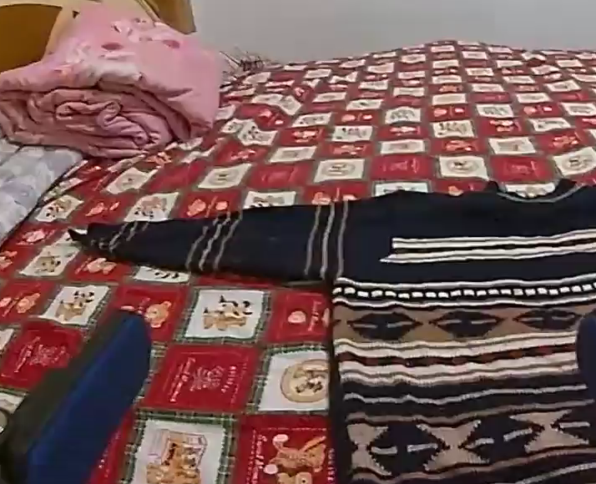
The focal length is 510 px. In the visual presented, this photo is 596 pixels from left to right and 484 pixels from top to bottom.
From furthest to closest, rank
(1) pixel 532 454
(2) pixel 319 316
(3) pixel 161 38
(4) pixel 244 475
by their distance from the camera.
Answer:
(3) pixel 161 38 > (2) pixel 319 316 > (4) pixel 244 475 > (1) pixel 532 454

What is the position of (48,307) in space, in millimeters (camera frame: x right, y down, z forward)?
(-299, 86, 561)

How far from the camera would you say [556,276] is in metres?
0.484

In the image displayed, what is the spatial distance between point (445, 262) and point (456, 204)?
4.52 inches

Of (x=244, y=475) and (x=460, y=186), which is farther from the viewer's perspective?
(x=460, y=186)

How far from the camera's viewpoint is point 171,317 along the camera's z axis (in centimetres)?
52.9

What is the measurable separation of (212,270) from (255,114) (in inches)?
24.05

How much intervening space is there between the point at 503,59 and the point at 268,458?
137.3 centimetres

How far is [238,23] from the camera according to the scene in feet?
7.207

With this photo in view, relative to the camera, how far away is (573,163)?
0.712m

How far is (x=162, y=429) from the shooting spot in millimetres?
401

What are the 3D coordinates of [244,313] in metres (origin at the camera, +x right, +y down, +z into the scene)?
(-0.056, 0.074, 0.523)

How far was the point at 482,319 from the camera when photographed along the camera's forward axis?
44.3cm

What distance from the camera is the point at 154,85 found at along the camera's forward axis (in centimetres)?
95.2

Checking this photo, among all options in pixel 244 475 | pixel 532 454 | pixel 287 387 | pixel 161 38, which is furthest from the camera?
pixel 161 38

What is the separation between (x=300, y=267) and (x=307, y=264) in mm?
10

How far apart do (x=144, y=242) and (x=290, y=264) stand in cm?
21.1

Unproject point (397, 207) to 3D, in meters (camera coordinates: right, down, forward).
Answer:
(0.128, -0.044, 0.648)

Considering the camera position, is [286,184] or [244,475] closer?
[244,475]

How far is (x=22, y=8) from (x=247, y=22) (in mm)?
1336

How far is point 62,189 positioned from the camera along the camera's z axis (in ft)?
2.880

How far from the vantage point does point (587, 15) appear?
6.540 ft

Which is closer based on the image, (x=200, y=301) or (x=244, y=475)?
(x=244, y=475)
